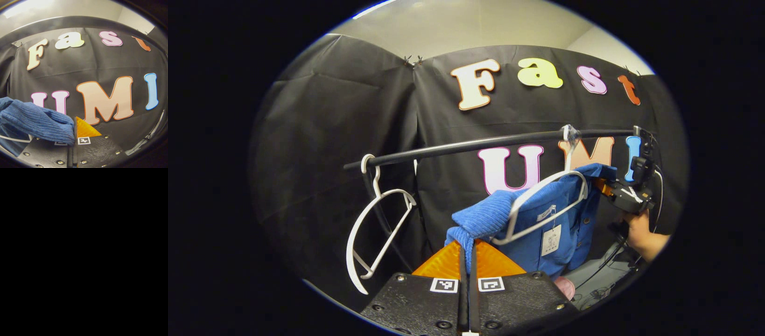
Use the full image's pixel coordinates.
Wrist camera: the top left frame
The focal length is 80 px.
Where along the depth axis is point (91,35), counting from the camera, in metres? approx. 0.630m
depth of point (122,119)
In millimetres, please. approx. 409mm
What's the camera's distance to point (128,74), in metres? approx. 0.478m
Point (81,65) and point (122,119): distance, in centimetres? approx. 55.7cm
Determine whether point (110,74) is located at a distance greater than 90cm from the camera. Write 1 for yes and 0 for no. 0
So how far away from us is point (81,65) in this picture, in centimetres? approx. 57.9cm
